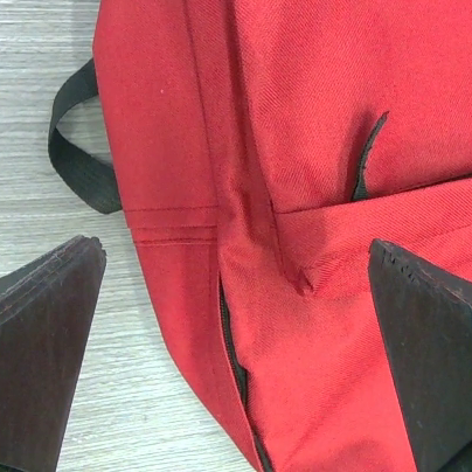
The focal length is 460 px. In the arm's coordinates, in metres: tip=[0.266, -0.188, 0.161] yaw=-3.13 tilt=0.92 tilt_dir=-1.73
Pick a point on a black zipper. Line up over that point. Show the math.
Black zipper: at (240, 373)
Where the gripper would land: (197, 233)
Offset right in the picture ≈ 0.020 m
Offset up in the picture ≈ -0.071 m
Picture right, in the arm's axes = (cos(yaw), sin(yaw)) = (cos(-3.13), sin(-3.13)) = (-1.000, -0.012)
Picture up, in the arm's axes = (-sin(yaw), cos(yaw)) = (0.012, -1.000)
Move = offset right × picture right + offset up × picture up = 0.020 × (-1.000, -0.012) + (-0.071) × (0.012, -1.000) = (-0.021, 0.071) m
New position = tip + move = (0.266, -0.188) + (-0.021, 0.071) = (0.245, -0.117) m
Distance to move = √((-0.021)² + 0.071²) = 0.074 m
Lined up before moving (within 0.02 m)? 0.074 ≥ 0.02, so no
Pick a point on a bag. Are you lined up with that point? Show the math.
Bag: at (328, 83)
Where the gripper would land: (197, 233)
Offset right in the picture ≈ 0.051 m
Offset up in the picture ≈ 0.067 m
Picture right, in the arm's axes = (cos(yaw), sin(yaw)) = (cos(-3.13), sin(-3.13)) = (-1.000, -0.012)
Picture up, in the arm's axes = (-sin(yaw), cos(yaw)) = (0.012, -1.000)
Move = offset right × picture right + offset up × picture up = 0.051 × (-1.000, -0.012) + 0.067 × (0.012, -1.000) = (-0.050, -0.068) m
New position = tip + move = (0.266, -0.188) + (-0.050, -0.068) = (0.216, -0.256) m
Distance to move = √((-0.050)² + (-0.068)²) = 0.084 m
Lined up (within 0.02 m)? 0.084 ≥ 0.02, so no
